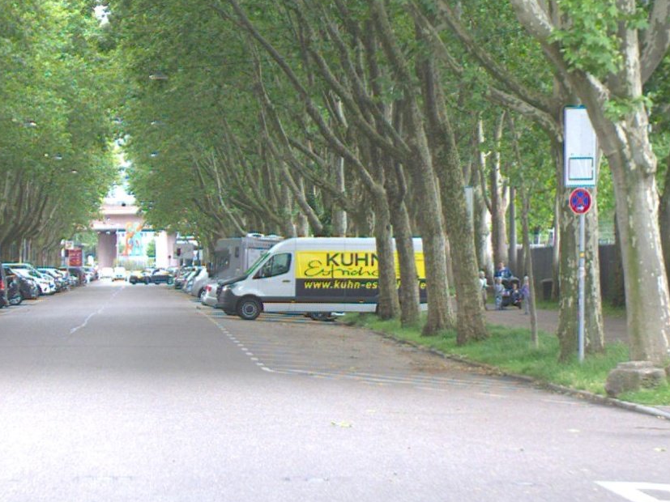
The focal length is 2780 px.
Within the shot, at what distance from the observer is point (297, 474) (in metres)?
20.5

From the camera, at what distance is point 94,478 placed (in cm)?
2005

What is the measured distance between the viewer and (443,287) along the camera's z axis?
7502 centimetres

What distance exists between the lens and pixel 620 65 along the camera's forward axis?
38.2m
